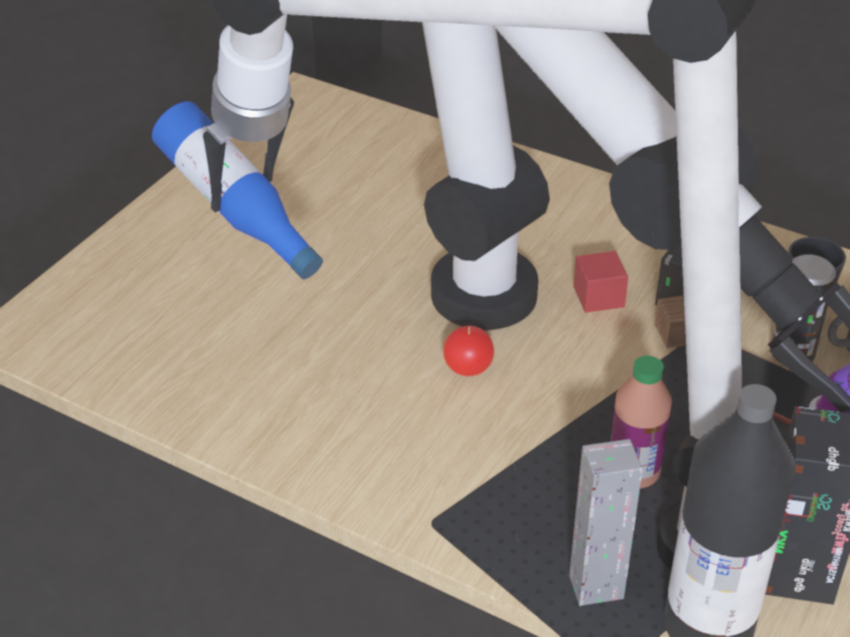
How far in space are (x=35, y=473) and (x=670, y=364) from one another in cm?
122.4

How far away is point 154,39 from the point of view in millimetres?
3471

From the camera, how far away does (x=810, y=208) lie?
2935 mm

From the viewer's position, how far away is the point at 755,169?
137.8 cm

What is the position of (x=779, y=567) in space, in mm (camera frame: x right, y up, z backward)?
(346, -243, -1359)

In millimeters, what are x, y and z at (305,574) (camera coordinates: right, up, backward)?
(-191, -407, -2215)

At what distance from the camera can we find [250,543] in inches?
89.09

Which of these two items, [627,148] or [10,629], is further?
[10,629]

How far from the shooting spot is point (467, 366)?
1598 mm

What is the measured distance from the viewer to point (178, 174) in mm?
1937

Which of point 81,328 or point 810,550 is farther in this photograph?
point 81,328

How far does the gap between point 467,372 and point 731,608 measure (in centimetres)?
45.0

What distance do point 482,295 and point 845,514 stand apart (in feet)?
1.799

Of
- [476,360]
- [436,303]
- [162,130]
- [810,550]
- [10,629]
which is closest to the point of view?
[810,550]

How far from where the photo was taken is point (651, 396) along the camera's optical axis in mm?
1421

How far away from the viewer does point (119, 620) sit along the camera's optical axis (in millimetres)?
2150

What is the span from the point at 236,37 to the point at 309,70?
6.437ft
